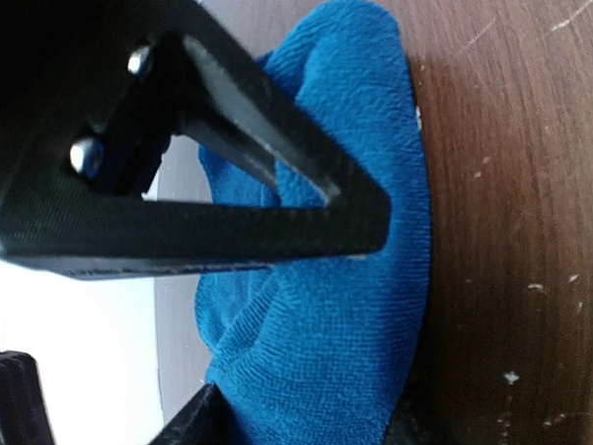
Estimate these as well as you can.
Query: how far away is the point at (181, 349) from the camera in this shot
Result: About 13.3 in.
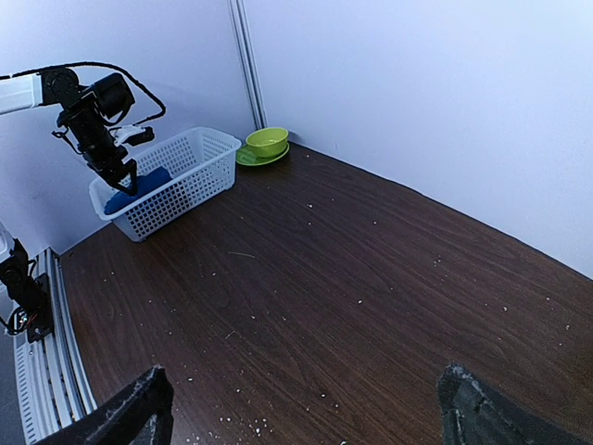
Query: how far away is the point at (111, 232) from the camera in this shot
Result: About 26.5 in.
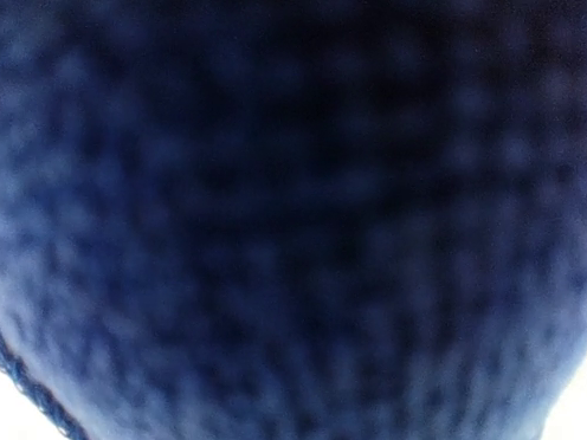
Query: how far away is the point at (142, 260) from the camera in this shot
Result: About 1.9 in.
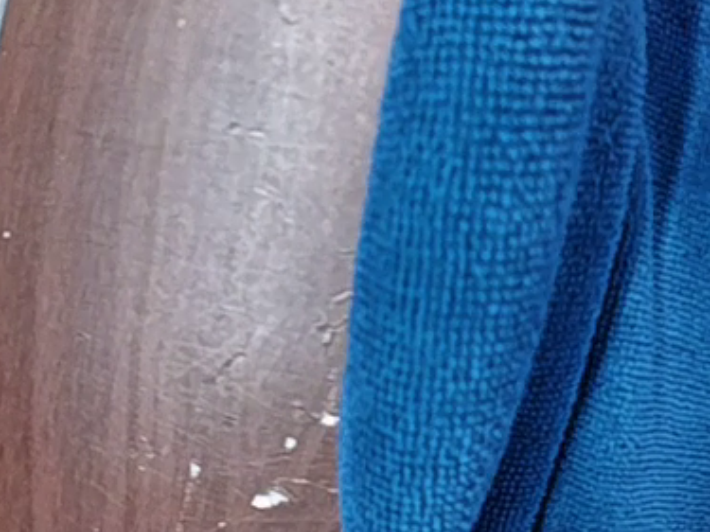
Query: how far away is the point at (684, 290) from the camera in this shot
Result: About 3.7 in.
